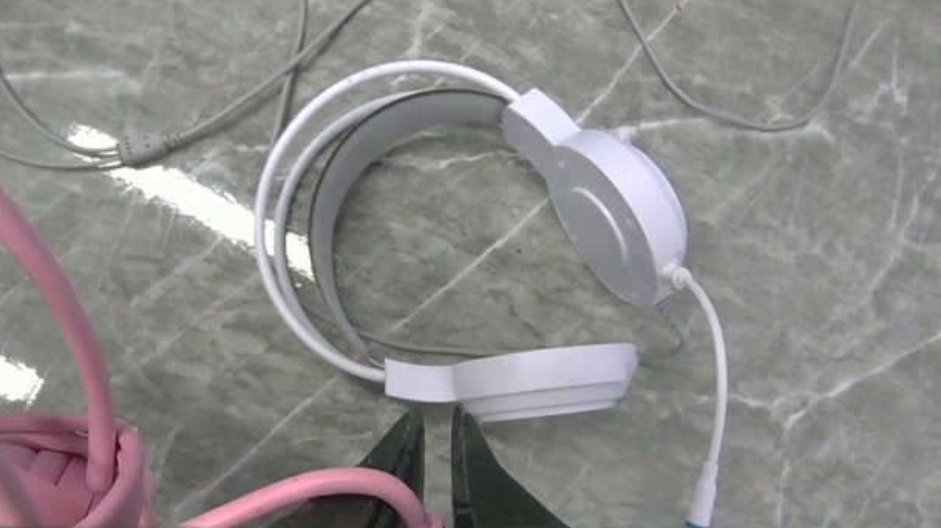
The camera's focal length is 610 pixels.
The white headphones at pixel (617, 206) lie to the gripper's right.
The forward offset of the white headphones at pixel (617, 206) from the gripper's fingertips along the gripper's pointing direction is 16 centimetres.
